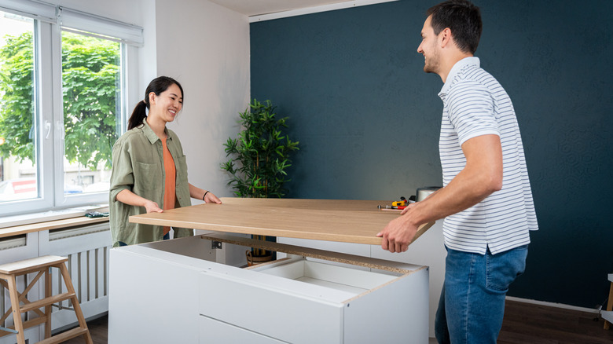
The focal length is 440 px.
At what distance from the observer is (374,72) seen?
4445 mm

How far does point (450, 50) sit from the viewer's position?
4.61 ft

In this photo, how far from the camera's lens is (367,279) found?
1.65 meters

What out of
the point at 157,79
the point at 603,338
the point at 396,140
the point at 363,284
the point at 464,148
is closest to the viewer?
the point at 464,148

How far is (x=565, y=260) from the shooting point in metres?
3.69

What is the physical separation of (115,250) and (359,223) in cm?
102

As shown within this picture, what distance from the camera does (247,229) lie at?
1.51 m

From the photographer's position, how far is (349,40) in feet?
15.0

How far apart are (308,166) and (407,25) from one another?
1.77m

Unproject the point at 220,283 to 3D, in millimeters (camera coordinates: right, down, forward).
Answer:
(-276, 359, 1422)

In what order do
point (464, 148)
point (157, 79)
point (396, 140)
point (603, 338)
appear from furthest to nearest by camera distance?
point (396, 140) → point (603, 338) → point (157, 79) → point (464, 148)

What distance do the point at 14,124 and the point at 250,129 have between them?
216 cm

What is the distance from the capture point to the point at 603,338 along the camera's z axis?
3115 millimetres

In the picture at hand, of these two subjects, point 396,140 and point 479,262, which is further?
point 396,140

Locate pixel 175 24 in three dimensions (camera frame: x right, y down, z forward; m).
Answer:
(-1.23, -1.38, 4.17)

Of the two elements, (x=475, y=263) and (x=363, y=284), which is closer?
(x=475, y=263)

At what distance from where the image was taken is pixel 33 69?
3.29 metres

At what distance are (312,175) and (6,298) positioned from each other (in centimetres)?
297

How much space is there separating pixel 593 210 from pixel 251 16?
12.9ft

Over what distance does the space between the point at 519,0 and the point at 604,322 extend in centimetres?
265

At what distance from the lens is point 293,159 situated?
196 inches

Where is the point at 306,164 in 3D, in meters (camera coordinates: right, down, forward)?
(0.00, -0.08, 4.90)

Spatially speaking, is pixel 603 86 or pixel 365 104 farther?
pixel 365 104
